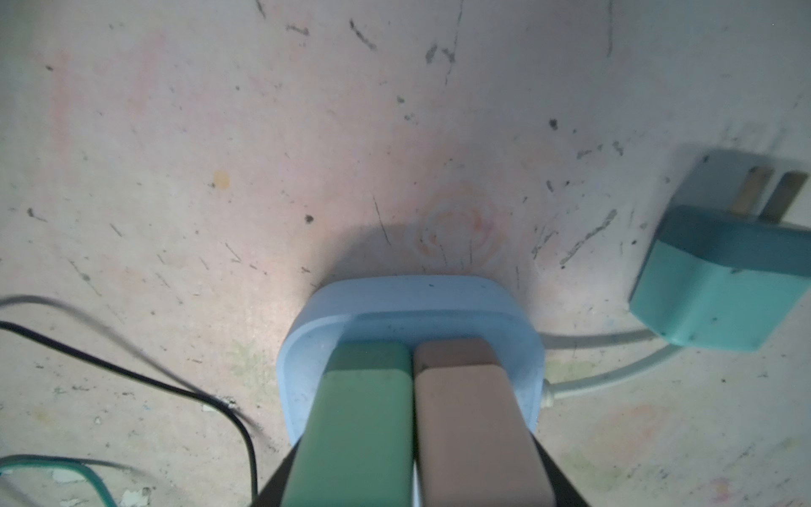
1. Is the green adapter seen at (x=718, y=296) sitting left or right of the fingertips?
right
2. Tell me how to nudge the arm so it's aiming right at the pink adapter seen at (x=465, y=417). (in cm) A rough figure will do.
1cm right, then 3cm up
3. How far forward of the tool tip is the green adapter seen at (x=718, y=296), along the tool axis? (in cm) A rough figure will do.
approx. 2cm
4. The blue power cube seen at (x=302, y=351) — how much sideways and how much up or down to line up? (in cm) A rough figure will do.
4cm left, then 2cm up
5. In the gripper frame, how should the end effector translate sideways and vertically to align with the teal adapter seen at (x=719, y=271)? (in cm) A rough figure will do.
10cm right, then 4cm up
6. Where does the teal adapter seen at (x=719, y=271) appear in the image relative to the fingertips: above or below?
above
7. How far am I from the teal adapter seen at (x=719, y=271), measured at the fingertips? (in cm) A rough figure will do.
approx. 11cm
